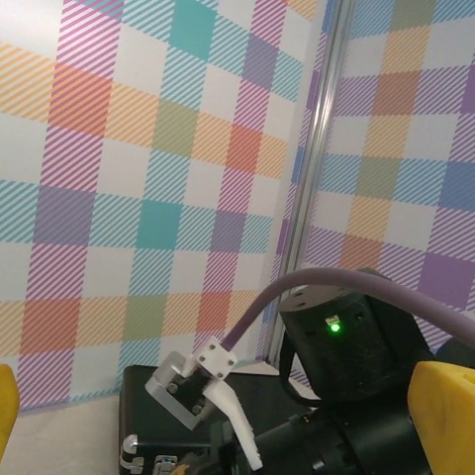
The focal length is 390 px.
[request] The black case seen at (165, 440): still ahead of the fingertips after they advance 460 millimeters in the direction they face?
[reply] no
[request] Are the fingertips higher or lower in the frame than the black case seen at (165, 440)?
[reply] higher
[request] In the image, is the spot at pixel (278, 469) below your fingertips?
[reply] yes
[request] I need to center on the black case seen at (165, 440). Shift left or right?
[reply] left
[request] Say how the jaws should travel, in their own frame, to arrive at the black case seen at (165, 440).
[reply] 54 millimeters left, 360 millimeters down and 250 millimeters forward
